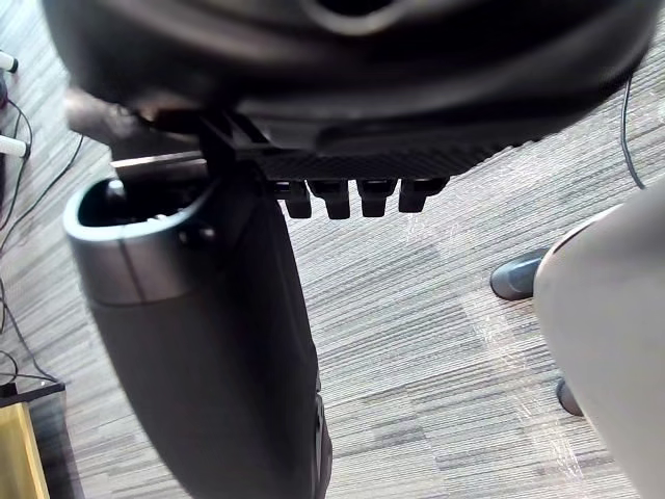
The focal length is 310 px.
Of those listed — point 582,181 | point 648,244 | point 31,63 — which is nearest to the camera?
point 648,244

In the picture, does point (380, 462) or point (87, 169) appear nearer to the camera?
point (380, 462)

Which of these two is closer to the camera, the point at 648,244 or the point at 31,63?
the point at 648,244

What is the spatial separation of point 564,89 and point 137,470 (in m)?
1.210

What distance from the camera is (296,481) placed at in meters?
0.065

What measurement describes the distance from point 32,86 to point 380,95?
1.682 metres

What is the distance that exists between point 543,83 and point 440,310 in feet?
1.819

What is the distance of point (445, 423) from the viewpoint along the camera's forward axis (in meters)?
0.555

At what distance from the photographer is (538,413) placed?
0.502 m

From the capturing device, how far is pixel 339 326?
637 mm

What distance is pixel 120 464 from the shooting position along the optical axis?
0.905 m

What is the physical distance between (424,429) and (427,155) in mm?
629

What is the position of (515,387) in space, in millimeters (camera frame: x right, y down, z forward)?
(290, 220, 514)

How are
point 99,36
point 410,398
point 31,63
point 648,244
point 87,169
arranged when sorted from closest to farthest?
1. point 99,36
2. point 648,244
3. point 410,398
4. point 87,169
5. point 31,63

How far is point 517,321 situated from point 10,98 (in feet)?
6.136

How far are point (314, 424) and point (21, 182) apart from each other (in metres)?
1.621

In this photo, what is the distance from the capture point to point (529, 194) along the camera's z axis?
51.0 cm

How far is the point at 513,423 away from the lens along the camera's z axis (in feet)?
1.692

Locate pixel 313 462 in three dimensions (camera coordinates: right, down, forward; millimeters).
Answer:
(-6, 47, 70)

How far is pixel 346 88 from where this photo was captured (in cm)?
4.2

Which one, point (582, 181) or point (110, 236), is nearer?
point (110, 236)

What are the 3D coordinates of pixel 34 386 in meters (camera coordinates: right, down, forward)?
(-1.077, 0.469, 1.078)

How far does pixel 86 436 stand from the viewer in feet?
3.174
